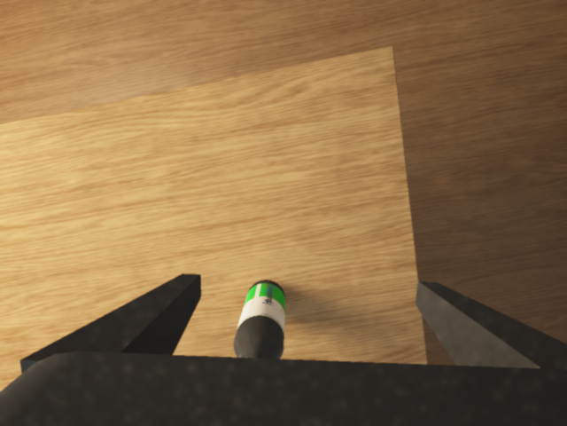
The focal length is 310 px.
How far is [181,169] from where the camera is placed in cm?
48.8

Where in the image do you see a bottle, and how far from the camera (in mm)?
(261, 322), 389 mm

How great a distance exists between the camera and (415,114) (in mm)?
1103

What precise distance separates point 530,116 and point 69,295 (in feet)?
4.721

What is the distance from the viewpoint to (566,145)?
1.114 m

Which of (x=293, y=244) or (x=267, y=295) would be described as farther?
(x=293, y=244)

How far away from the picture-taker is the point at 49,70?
1096mm

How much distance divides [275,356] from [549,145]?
1.282 metres

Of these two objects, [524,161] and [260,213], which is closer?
[260,213]

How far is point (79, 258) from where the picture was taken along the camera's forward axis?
1.702ft

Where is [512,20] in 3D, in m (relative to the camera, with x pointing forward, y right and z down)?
(1.042, 0.765, -0.641)

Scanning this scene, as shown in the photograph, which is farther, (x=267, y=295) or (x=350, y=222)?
(x=350, y=222)

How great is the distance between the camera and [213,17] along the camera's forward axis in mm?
1055

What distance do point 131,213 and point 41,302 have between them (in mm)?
231

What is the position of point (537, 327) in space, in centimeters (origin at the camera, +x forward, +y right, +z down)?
(124.9, 101.6, 45.9)

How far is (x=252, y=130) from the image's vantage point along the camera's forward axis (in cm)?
47.5

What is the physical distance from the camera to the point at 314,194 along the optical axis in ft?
1.615

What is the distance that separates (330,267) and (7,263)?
53.9cm
